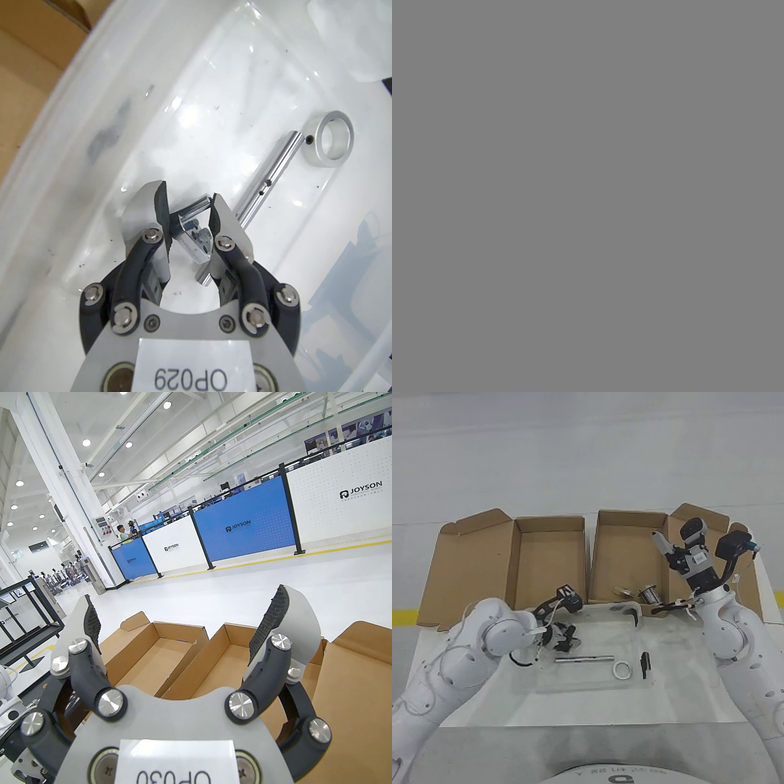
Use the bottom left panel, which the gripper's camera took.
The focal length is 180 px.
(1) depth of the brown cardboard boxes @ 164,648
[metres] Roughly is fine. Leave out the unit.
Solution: 0.56
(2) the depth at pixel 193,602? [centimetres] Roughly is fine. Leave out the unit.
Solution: 235
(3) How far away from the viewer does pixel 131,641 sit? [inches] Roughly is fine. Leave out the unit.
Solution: 21
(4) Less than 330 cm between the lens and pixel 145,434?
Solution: No.
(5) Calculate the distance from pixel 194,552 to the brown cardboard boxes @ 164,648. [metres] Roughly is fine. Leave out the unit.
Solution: 2.77
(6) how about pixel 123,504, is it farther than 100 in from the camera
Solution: Yes.
